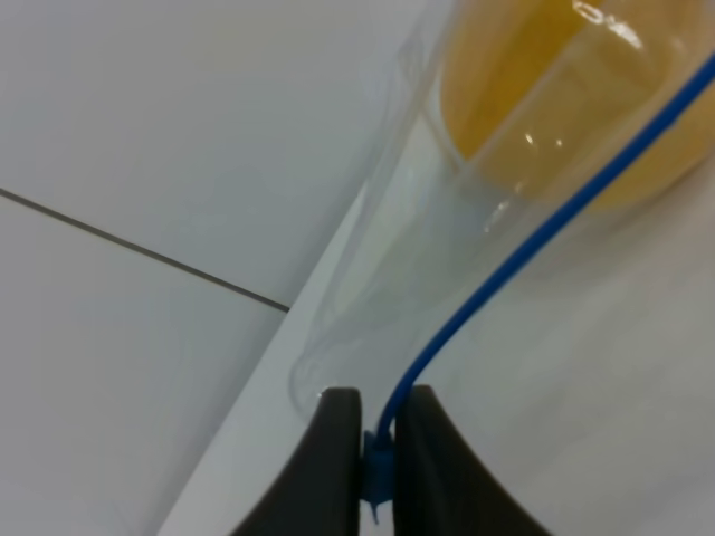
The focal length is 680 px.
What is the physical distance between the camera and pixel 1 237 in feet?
1.50

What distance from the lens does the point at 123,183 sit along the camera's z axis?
444 mm

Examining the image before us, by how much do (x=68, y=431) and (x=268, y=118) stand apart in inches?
9.79

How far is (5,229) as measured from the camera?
458 millimetres

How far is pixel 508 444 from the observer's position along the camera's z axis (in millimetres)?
255

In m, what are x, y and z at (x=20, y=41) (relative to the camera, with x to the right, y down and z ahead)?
(-0.222, -0.149, 0.443)

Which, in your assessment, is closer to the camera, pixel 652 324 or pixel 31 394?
pixel 652 324

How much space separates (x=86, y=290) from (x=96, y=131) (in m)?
0.10

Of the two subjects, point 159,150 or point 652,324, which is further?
point 159,150

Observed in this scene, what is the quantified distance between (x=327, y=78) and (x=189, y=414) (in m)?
0.24

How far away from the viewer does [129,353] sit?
45.6 centimetres

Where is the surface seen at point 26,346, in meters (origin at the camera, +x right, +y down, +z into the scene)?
(-0.226, 0.050, 0.459)

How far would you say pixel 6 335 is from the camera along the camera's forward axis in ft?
1.51

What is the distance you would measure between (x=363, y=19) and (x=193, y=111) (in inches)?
4.76

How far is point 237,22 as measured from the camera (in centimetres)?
42.3

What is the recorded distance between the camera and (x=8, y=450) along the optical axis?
0.46 metres
